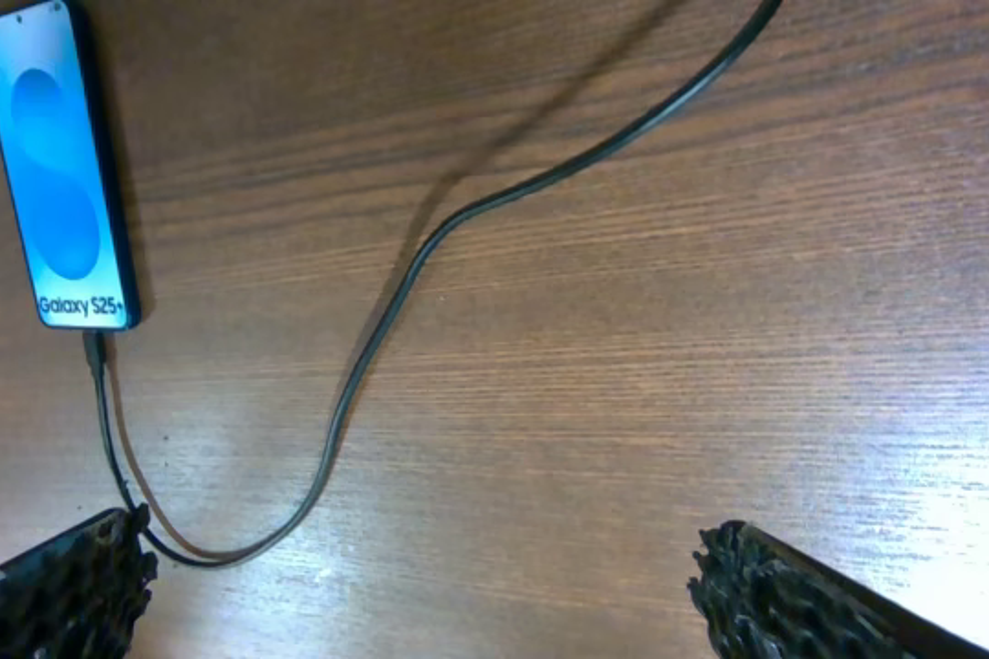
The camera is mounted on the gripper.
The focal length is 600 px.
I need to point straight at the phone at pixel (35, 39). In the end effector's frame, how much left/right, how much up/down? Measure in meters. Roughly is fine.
You'd move 0.19 meters left and 0.08 meters up.
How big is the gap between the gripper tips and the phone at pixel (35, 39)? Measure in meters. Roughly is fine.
0.32 meters in a straight line.
